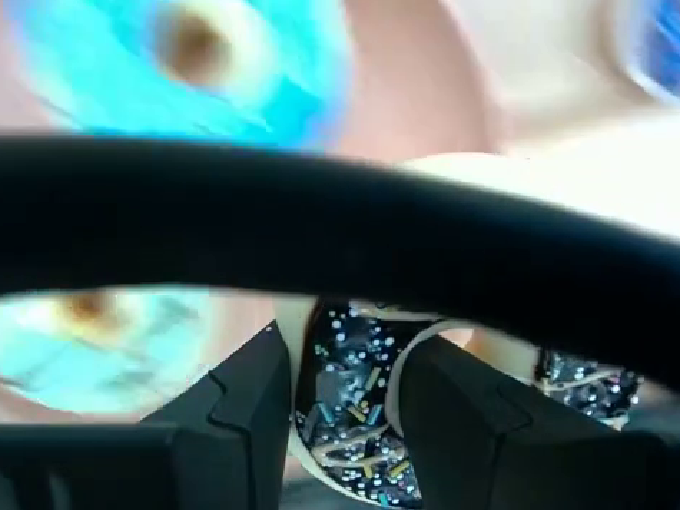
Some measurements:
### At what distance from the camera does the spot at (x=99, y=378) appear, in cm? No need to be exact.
14 cm

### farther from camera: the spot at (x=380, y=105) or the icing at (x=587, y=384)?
the spot at (x=380, y=105)

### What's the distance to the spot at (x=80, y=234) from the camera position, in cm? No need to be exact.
10 cm

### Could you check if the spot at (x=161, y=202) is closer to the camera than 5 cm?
no

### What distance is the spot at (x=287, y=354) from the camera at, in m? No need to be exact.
0.09 m

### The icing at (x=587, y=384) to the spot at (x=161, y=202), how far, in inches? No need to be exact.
4 in

